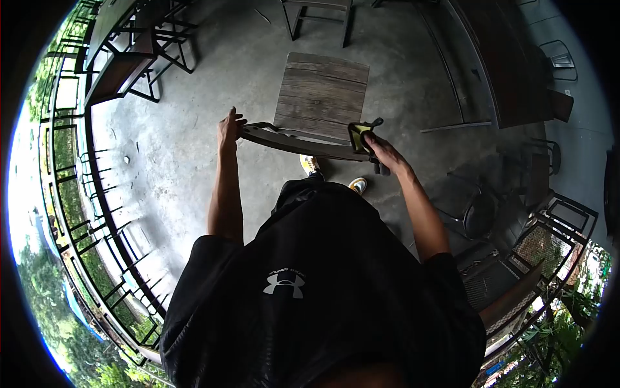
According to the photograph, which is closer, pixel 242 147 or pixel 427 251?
pixel 427 251

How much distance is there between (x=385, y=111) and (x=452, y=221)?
842 mm

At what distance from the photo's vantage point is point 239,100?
1251 mm

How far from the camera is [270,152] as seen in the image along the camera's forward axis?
133.4 centimetres

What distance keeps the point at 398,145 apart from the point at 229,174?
1189 millimetres

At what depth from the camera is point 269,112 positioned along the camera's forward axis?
129.4cm

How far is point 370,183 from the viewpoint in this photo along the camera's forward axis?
133.0 centimetres

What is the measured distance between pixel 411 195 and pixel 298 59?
79.9 cm

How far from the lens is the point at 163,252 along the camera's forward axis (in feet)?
5.422

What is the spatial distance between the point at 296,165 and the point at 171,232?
4.737 feet

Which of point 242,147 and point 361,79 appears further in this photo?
point 242,147

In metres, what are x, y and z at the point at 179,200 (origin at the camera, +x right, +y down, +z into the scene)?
(-1.191, 0.044, 1.467)

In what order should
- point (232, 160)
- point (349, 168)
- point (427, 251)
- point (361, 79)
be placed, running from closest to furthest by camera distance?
point (427, 251) → point (232, 160) → point (361, 79) → point (349, 168)

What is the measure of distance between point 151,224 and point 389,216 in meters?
2.309

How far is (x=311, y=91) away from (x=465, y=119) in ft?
3.876

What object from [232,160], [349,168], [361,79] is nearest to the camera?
[232,160]

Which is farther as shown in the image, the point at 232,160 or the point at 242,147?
the point at 242,147

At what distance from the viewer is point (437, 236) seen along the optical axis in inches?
13.89

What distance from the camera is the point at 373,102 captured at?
1.203m

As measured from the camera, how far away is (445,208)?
1.279 meters

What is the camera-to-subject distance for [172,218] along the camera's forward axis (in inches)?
60.78

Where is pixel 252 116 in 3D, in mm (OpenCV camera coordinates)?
(-443, -556, 1287)

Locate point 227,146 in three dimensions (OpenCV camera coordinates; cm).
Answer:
(-19.5, -10.8, 40.5)
